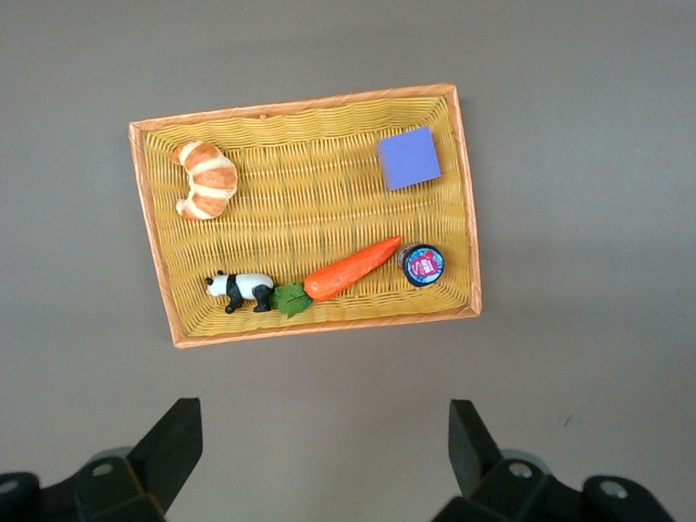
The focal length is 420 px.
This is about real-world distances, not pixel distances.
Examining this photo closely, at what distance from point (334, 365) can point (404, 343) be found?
4.11 inches

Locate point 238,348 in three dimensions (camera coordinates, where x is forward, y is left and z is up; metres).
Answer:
(0.599, 0.161, -0.118)

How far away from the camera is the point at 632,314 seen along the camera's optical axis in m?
0.591

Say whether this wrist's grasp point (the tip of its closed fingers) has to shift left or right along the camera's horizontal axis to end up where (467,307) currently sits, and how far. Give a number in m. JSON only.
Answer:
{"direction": "right", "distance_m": 0.154}

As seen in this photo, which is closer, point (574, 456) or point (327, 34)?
point (327, 34)

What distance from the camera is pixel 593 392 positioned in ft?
1.989

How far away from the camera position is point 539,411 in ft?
2.003

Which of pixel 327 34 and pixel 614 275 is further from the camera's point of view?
pixel 614 275

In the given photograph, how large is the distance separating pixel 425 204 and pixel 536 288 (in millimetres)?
197

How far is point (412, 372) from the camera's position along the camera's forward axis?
603mm

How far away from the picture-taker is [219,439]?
618 millimetres

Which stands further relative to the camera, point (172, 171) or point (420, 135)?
point (172, 171)

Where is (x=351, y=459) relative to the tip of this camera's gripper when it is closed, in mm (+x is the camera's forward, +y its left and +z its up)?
(457, -11, -225)

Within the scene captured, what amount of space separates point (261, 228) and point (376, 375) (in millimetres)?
263

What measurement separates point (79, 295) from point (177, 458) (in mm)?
565

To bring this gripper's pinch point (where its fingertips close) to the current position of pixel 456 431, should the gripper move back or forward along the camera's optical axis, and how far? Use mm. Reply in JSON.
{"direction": "back", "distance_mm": 25}

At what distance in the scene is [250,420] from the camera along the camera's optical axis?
2.013ft

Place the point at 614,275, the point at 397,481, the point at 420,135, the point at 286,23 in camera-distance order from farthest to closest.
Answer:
the point at 397,481 → the point at 614,275 → the point at 286,23 → the point at 420,135

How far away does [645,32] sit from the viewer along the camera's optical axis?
53.9 cm

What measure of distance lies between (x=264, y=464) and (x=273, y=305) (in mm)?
254

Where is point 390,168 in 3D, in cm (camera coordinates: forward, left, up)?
(49.9, -4.7, 11.6)

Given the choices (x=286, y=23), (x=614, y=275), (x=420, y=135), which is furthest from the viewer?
(x=614, y=275)

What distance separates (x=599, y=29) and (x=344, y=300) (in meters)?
0.484

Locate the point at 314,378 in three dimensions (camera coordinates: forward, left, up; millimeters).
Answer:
(605, 53, -163)

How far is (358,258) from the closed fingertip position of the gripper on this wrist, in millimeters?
392

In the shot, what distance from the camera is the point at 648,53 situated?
543 millimetres

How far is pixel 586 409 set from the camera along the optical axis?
61.0 cm
